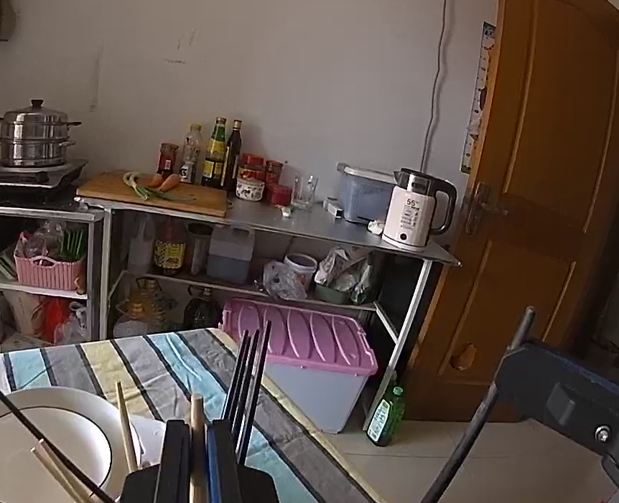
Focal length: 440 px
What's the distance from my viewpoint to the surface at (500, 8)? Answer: Its depth is about 1.26 meters.
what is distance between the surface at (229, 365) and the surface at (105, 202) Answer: I'd say 0.77 meters.
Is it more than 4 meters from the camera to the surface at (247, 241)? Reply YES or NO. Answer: NO
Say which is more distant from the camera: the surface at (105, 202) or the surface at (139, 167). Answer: I think the surface at (139, 167).
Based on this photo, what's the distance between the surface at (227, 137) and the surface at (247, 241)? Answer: It comes to 0.39 meters.
